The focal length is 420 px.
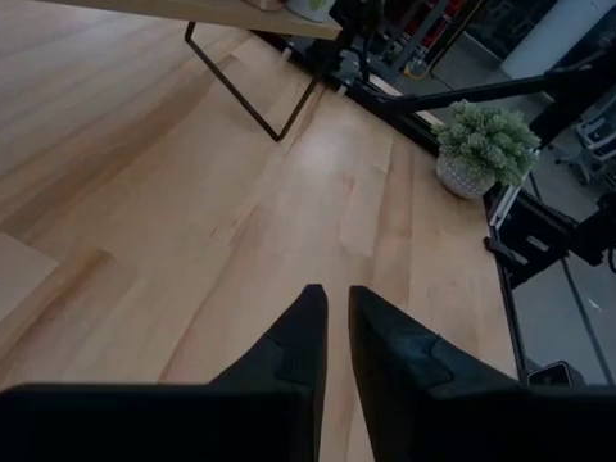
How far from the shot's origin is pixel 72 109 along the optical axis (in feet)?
1.183

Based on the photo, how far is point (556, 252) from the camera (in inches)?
30.09

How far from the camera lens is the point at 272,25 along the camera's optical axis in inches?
13.13

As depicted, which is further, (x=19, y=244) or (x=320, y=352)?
(x=19, y=244)

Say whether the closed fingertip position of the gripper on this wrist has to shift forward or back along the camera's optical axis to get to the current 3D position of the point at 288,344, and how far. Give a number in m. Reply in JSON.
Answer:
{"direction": "back", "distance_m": 0.039}

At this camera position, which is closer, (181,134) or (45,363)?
(45,363)

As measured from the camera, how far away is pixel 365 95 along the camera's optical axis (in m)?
0.691

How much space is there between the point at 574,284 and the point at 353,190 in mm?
2812

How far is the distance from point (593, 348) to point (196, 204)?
104.84 inches

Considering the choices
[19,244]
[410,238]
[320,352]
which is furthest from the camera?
[410,238]

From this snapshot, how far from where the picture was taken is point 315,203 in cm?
45.9

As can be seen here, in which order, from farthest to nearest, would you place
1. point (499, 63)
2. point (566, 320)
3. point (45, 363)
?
1. point (499, 63)
2. point (566, 320)
3. point (45, 363)

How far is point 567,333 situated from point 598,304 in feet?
2.159

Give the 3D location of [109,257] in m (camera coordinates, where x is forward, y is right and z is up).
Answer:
(0.290, -0.140, -0.019)

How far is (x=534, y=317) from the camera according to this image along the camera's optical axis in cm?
218.9

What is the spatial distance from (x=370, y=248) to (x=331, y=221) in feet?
0.171

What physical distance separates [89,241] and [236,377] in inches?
10.65

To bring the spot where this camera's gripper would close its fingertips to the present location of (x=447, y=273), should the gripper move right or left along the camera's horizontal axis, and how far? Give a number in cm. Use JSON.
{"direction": "right", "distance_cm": 16.0}

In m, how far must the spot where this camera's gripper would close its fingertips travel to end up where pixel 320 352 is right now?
0.039

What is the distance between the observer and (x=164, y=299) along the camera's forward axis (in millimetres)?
292

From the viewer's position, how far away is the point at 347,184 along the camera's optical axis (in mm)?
519

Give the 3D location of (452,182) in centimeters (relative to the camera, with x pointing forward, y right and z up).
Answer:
(63.6, 22.0, 7.3)

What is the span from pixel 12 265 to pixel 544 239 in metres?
0.797

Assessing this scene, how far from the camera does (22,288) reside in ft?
0.809

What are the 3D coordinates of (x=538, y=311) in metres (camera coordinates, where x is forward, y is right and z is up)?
(2.264, 1.259, -0.439)

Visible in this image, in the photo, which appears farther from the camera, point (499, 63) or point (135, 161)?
point (499, 63)

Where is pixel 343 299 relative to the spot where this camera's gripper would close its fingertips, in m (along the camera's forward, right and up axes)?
(0.276, 0.023, -0.044)
